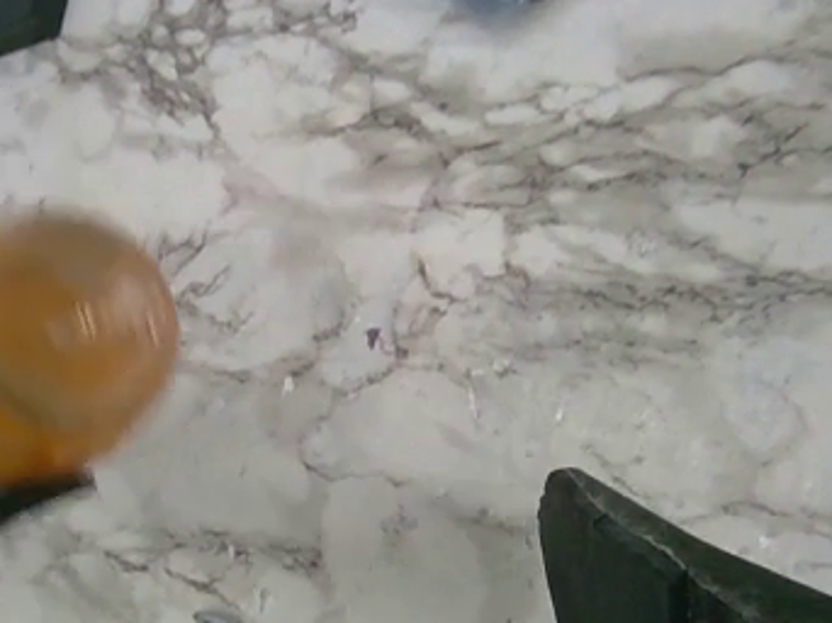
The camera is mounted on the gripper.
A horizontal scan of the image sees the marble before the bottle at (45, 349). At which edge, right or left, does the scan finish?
left

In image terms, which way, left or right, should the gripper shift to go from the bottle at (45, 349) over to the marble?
right

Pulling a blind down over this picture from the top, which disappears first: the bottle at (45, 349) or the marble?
the marble

